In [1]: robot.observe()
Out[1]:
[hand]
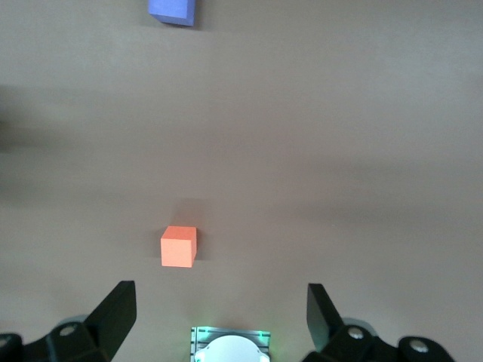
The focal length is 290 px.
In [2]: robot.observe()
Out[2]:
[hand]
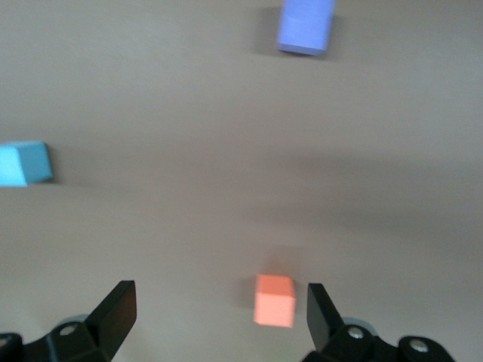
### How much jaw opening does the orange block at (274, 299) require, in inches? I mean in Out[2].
2.8

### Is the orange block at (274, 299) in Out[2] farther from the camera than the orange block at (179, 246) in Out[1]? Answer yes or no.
no

